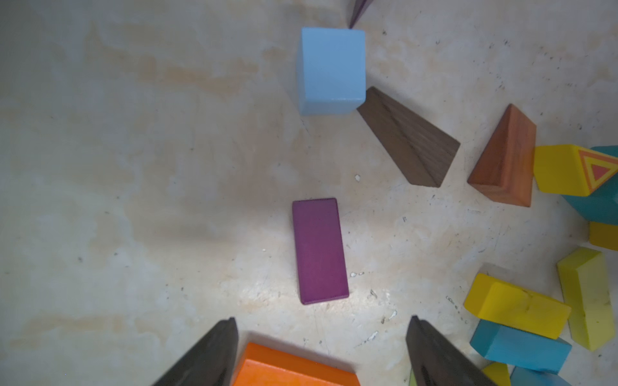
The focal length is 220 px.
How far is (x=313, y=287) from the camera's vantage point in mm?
129

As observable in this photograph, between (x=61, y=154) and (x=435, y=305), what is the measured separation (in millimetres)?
250

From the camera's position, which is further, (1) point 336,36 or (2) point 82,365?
(2) point 82,365

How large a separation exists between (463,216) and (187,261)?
0.190 metres

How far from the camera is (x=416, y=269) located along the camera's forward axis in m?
0.160

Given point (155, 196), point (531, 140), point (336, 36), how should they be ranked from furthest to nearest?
1. point (531, 140)
2. point (155, 196)
3. point (336, 36)

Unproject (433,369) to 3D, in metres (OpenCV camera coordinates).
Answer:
(0.040, 0.053, 0.075)

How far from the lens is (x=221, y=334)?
82mm

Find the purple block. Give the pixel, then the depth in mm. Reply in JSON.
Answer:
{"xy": [319, 250], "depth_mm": 133}

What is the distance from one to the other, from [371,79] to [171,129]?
118 mm

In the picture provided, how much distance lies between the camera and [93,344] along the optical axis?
0.129m

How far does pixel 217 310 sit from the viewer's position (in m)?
0.139

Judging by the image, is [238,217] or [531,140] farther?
[531,140]

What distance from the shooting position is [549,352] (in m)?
0.180

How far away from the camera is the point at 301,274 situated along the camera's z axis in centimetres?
13.0

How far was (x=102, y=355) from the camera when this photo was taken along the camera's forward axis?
13.1 cm

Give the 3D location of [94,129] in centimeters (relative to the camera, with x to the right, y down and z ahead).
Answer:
(-11.5, -3.6, 11.1)

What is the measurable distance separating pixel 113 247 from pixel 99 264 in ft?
0.039
